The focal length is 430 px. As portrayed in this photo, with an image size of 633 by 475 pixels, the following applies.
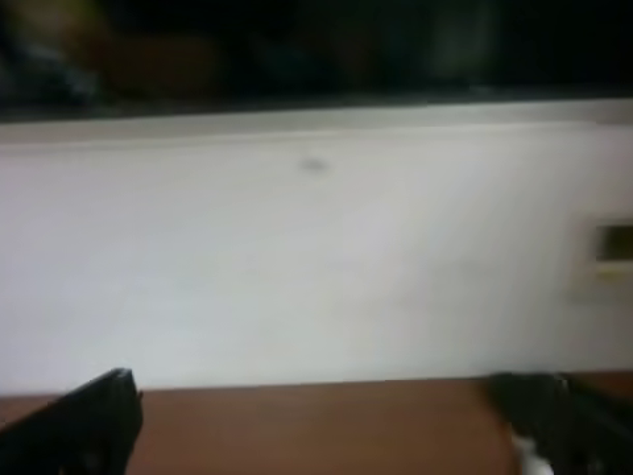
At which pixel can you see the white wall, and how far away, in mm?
[315,238], 557 mm

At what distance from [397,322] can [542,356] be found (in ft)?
0.796

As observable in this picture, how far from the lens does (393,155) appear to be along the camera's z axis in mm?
512

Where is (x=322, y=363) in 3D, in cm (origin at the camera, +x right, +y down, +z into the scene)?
(1.0, 18.9, 64.2)

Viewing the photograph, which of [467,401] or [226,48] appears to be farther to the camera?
[467,401]

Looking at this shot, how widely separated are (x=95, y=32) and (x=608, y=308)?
774 millimetres

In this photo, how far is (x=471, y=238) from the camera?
55.9 centimetres

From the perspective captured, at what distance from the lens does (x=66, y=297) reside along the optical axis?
1.934 ft

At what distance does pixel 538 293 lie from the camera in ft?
1.952

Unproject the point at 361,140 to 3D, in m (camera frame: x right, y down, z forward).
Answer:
(0.054, -0.114, 0.504)

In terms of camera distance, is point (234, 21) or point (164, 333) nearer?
point (234, 21)

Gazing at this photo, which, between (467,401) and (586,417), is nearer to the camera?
(586,417)

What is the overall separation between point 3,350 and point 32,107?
34.6 centimetres

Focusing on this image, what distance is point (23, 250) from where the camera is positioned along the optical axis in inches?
22.04

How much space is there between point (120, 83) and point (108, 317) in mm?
310

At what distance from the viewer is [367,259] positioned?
0.571 metres

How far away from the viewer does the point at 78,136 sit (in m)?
0.501

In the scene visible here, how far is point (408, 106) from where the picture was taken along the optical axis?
494 mm
